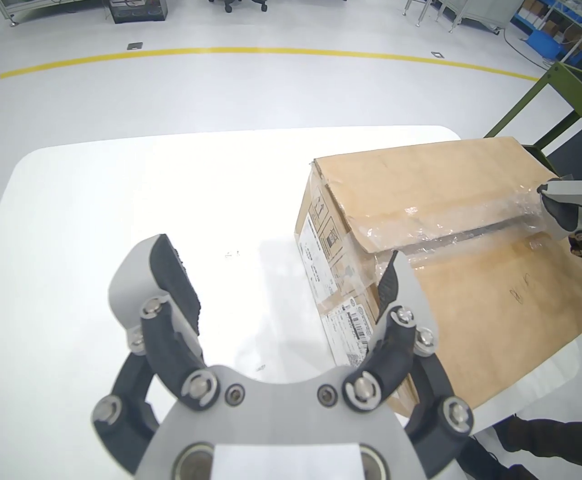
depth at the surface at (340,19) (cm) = 218.9
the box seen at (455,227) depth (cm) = 19.9
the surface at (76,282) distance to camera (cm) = 30.3
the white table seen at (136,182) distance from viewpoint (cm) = 38.0
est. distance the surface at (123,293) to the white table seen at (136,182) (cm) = 38.1
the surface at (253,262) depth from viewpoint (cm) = 34.3
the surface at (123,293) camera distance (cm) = 8.3
